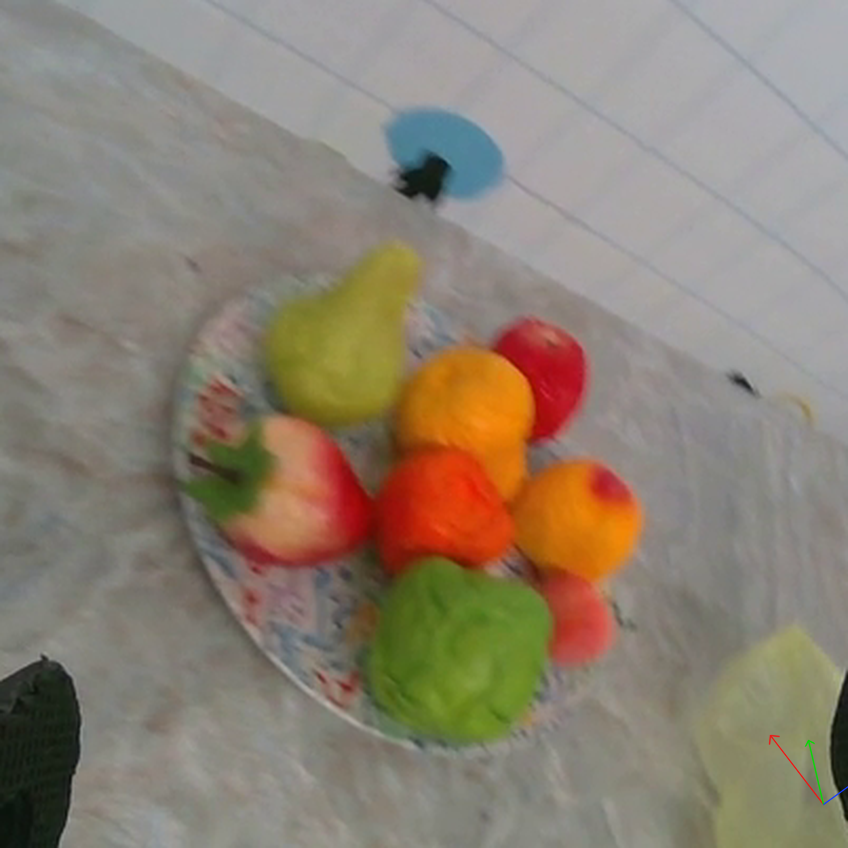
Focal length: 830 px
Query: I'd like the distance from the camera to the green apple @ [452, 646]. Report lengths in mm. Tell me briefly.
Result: Around 300 mm.
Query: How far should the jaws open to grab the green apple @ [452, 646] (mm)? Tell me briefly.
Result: Close to 67 mm.
